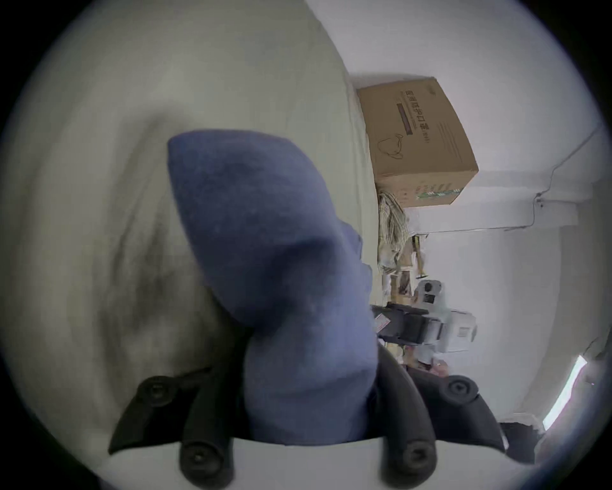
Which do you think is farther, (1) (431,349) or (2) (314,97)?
(1) (431,349)

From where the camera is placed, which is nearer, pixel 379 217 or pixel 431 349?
pixel 431 349

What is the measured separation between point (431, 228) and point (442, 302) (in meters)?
3.153

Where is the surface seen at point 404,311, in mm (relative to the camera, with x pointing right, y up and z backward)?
(119, -79, -190)

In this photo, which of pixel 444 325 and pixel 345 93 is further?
pixel 345 93

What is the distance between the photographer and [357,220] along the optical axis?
28.5cm

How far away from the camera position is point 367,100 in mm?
716

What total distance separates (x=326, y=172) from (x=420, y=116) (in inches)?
33.24

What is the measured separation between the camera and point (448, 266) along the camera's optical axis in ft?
8.255

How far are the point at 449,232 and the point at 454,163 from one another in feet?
9.100

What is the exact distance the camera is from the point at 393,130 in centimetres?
66.0

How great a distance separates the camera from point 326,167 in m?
0.178

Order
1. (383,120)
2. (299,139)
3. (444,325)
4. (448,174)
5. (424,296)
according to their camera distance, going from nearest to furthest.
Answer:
(299,139)
(444,325)
(424,296)
(448,174)
(383,120)

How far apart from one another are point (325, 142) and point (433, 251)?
3.344 metres

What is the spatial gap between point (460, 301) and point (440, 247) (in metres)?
1.062

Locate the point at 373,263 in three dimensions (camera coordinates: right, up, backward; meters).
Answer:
(0.179, -0.046, -0.464)

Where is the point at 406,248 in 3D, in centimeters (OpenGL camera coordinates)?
(101.8, -3.0, -166.6)

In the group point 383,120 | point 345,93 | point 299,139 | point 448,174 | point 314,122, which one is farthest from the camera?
point 383,120

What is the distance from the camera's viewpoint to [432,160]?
22.89 inches

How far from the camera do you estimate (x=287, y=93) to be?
0.112 meters

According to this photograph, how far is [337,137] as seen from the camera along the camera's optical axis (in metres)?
0.226

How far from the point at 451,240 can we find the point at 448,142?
9.154ft

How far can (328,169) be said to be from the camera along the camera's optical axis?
0.603 feet
